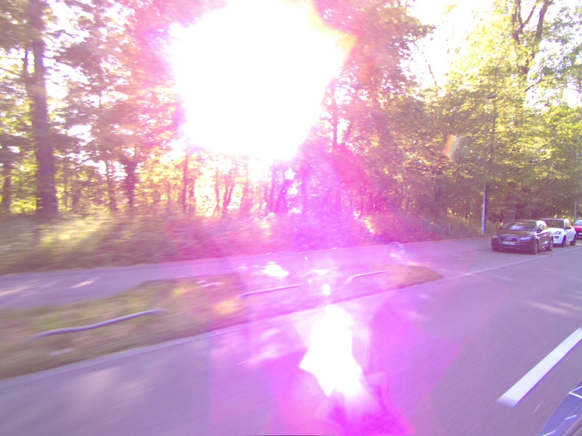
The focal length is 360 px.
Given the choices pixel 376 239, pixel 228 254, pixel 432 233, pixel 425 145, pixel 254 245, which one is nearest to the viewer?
pixel 228 254

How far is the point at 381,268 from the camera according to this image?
945cm

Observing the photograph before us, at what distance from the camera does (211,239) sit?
10.6 m

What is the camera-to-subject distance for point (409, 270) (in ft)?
29.4

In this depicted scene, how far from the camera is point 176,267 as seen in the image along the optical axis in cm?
881

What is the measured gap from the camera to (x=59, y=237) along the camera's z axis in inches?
336

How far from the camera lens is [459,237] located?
66.4 ft

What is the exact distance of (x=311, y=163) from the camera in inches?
496

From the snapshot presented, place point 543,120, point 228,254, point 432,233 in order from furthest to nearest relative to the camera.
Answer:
point 543,120, point 432,233, point 228,254

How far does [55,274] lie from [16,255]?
3.74 feet

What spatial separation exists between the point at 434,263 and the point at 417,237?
732 centimetres

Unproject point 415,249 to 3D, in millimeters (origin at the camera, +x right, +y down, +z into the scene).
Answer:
(4941, 1207, 14294)

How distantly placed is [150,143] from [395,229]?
38.3 ft

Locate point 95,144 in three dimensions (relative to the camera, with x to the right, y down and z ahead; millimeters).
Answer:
(-8845, -3227, 16275)

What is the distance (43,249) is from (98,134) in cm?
786

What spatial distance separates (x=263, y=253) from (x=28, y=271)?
603 centimetres

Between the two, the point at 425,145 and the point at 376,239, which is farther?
the point at 425,145

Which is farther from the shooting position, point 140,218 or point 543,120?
point 543,120

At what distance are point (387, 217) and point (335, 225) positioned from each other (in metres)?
3.15

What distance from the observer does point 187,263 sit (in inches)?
365

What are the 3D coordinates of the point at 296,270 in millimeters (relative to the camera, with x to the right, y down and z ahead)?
(147, 1259, 9078)

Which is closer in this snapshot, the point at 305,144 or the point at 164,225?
the point at 164,225

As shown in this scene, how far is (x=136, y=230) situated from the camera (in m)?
9.51
